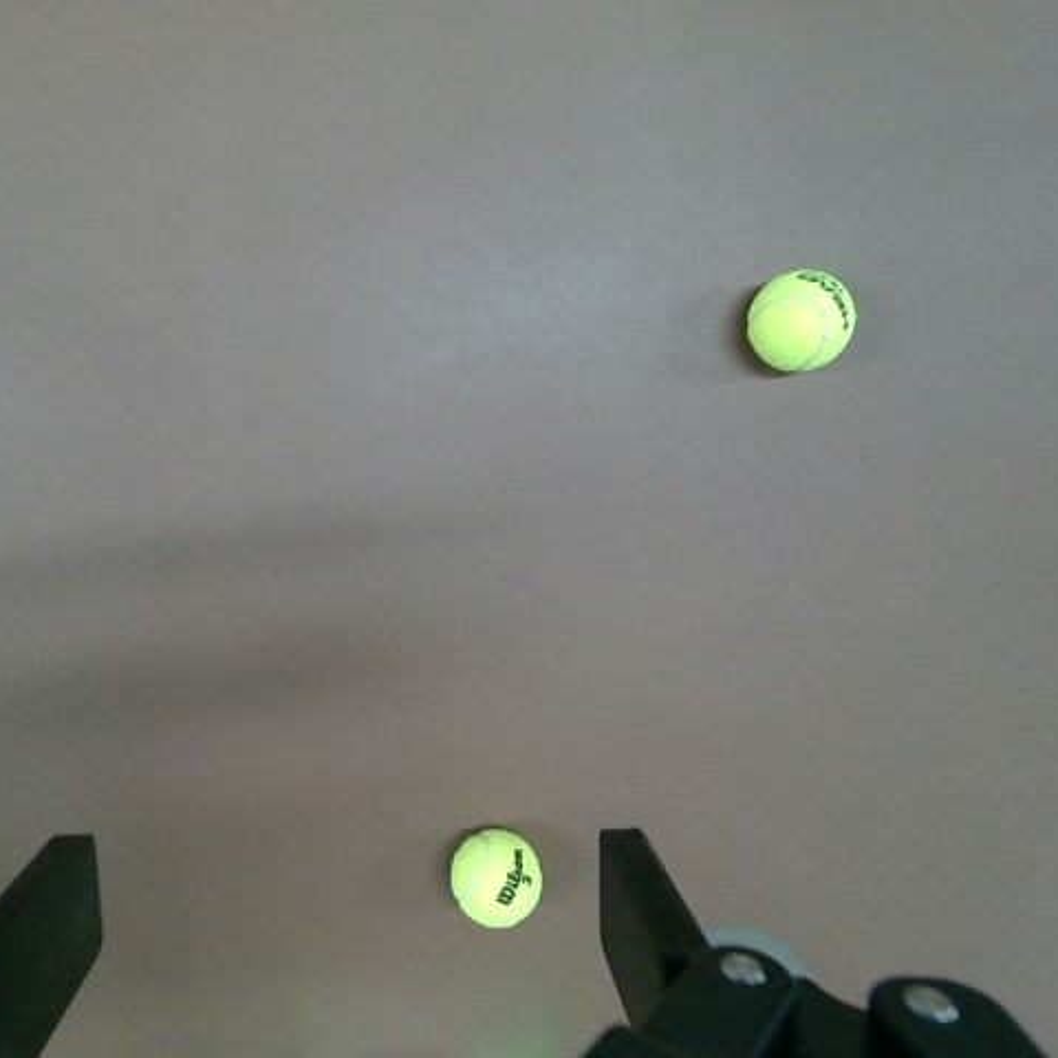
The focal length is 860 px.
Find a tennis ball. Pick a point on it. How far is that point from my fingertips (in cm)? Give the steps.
Where the fingertips would meet: at (349, 843), depth ≈ 16.4 cm
Tennis ball: at (494, 878), depth ≈ 61.0 cm
Ahead = object depth - fingertip depth = 61.0 - 16.4 = 44.6 cm
Right of the fingertips ≈ 7.4 cm
Down from the fingertips ≈ 18.9 cm
Straight-line distance = √(ahead² + right² + down²) = √(44.6² + 7.4² + 18.9²) = 49.0 cm
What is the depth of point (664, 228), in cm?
59.3
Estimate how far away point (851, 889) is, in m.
0.670
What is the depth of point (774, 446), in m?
0.616
